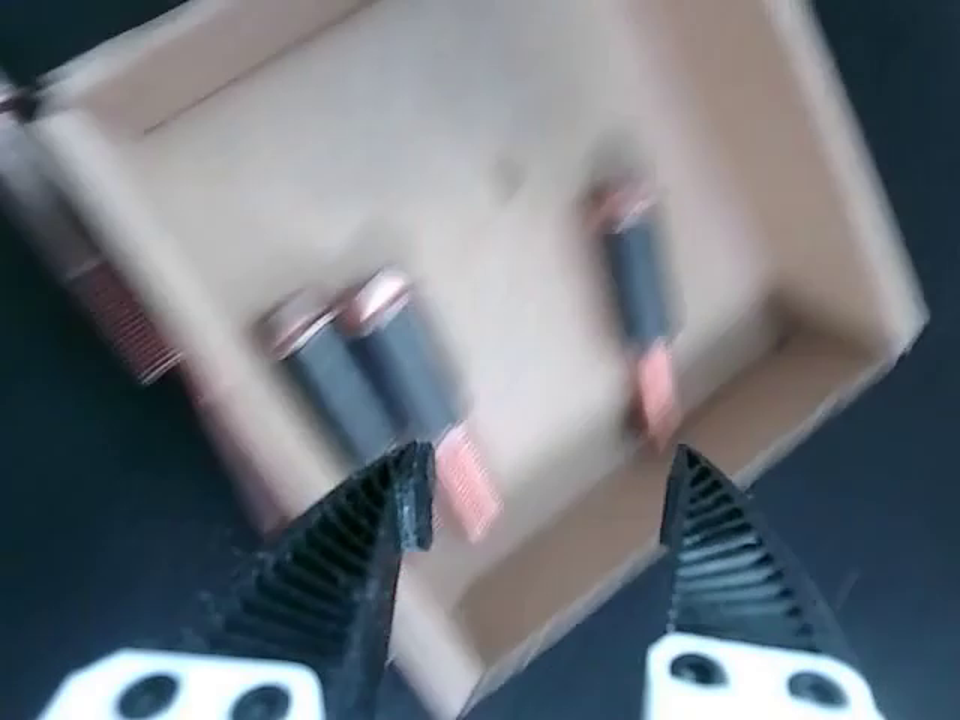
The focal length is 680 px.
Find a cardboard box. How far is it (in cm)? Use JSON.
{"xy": [237, 141], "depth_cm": 17.6}
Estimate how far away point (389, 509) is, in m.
0.112
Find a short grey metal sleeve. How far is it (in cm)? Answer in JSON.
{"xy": [335, 383], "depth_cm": 17.8}
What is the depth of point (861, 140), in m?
0.232
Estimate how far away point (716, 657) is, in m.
0.076
